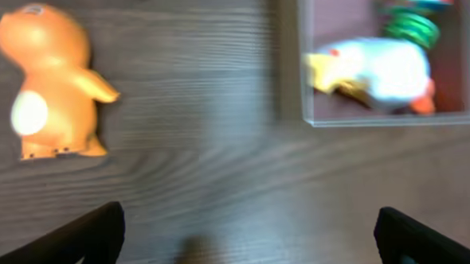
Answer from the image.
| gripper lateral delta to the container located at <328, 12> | Right 10.0cm. |
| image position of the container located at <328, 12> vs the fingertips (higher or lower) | Higher. |
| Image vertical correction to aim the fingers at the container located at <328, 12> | Up. |
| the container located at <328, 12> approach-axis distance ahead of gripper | 29.0cm. |
